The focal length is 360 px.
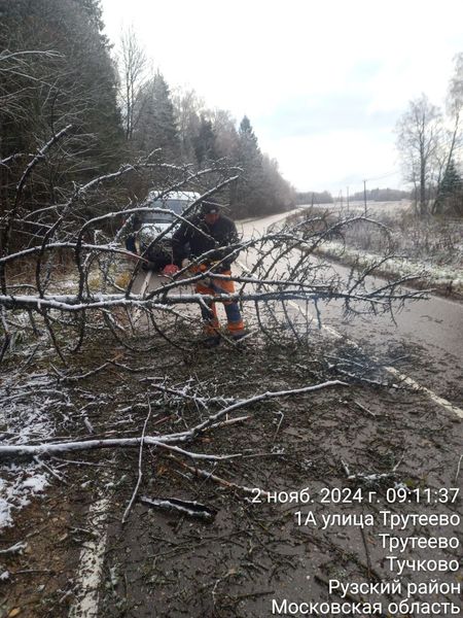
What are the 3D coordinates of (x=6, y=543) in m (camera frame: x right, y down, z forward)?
(-1.33, 1.39, 2.14)

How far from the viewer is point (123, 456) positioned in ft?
9.36

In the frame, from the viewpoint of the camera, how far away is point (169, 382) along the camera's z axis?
4031 mm

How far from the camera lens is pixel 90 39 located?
17906 millimetres

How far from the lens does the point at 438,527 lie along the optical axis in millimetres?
2145

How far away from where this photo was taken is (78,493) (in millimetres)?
2502

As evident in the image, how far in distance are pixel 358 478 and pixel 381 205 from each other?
5984 centimetres

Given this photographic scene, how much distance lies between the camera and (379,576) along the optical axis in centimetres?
187

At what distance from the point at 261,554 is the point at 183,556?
435mm

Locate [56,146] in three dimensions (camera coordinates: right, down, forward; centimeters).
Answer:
(-501, -463, 1034)

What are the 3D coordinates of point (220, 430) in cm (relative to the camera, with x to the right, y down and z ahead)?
(-9, 106, 317)

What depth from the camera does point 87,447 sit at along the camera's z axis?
8.69ft

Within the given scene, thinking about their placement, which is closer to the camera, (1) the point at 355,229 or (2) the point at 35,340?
(2) the point at 35,340

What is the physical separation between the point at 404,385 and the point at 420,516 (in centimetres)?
175

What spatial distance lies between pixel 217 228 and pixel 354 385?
9.75 feet

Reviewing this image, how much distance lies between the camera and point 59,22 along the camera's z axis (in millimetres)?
15031

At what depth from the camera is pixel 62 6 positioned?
1595cm

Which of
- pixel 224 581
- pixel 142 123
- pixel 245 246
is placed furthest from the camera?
pixel 142 123

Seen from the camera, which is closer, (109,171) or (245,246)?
(245,246)

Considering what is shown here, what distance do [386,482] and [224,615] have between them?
53.6 inches

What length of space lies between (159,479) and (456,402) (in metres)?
2.82

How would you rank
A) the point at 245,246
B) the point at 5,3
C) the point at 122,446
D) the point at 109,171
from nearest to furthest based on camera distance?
the point at 122,446
the point at 245,246
the point at 5,3
the point at 109,171

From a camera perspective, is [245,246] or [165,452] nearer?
[165,452]
